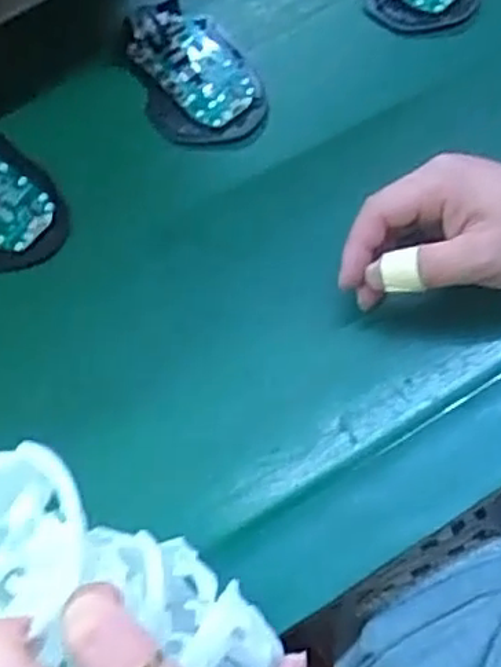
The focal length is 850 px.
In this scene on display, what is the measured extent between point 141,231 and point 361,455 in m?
0.20

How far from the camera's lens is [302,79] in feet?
1.85

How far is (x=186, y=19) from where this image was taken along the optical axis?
583mm

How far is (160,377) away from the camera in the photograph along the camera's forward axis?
513 millimetres

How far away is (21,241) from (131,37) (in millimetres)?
159

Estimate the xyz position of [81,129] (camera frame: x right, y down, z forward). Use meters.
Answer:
(-0.106, -0.129, 0.562)

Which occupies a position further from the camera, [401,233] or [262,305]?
[262,305]

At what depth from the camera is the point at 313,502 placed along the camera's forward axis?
18.60 inches

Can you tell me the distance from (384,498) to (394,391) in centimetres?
6.2

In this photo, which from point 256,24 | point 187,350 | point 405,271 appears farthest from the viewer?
point 256,24

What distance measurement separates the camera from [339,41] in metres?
0.57

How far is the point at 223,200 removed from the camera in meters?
0.55

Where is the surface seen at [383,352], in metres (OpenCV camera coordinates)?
(0.078, 0.011, 0.494)

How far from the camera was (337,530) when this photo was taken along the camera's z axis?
465mm

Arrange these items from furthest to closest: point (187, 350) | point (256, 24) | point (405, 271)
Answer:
point (256, 24) > point (187, 350) > point (405, 271)

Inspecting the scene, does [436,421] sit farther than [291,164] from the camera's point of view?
No

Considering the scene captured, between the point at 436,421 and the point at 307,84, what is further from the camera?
the point at 307,84

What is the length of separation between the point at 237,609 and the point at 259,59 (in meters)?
0.37

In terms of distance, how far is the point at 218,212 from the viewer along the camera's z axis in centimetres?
54.7

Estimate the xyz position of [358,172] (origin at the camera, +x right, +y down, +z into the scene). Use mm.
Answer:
(70, -104, 552)

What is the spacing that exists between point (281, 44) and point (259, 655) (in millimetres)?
396

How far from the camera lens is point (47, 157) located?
22.02 inches

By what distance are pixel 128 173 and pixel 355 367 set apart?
193mm
